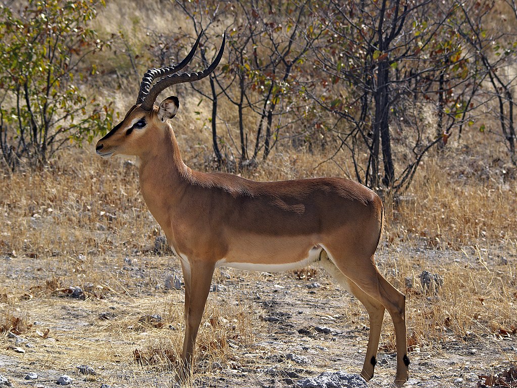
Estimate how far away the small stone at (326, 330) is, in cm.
1193.0
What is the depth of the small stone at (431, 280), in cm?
1368.7
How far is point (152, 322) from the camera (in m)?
12.109
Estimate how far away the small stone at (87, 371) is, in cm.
985.9
